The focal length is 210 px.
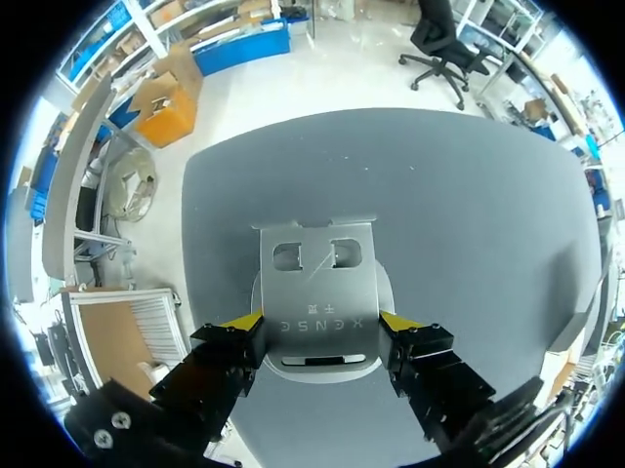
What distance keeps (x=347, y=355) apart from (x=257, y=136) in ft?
0.740

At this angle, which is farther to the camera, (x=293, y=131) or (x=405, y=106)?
(x=405, y=106)

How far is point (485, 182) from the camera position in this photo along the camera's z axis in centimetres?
19.3

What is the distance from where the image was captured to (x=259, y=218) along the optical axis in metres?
0.189

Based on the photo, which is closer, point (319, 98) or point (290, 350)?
point (290, 350)

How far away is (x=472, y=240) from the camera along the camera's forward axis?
0.183 m

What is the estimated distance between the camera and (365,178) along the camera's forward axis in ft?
0.634

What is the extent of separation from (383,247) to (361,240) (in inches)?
3.05

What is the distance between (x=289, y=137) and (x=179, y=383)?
0.738 ft

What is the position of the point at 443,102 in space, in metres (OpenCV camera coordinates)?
(0.915, -1.038, 1.076)

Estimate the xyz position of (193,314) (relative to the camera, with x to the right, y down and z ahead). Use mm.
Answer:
(-133, 77, 175)

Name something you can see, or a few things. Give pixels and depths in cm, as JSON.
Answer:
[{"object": "metal stand", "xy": [318, 287], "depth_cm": 10.8}, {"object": "table", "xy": [439, 195], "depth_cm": 19.0}]

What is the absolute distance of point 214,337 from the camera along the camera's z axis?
0.236 feet

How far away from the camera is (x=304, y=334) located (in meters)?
0.102

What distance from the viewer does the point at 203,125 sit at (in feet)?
3.505

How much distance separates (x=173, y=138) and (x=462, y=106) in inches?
84.01

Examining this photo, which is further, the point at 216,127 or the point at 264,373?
the point at 216,127

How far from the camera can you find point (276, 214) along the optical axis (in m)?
0.189
